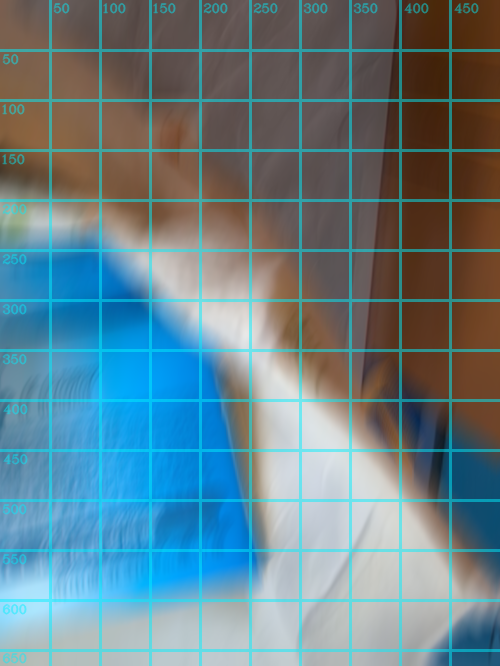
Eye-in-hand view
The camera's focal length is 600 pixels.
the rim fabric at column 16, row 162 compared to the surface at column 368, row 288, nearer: the rim fabric at column 16, row 162
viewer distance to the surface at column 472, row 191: 44cm
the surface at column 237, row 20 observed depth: 36cm
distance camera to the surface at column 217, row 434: 22cm
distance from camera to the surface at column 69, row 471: 21cm
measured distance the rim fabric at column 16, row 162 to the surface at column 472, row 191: 41cm
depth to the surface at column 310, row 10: 39cm
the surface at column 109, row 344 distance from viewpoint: 22cm
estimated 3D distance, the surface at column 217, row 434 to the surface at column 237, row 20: 28cm
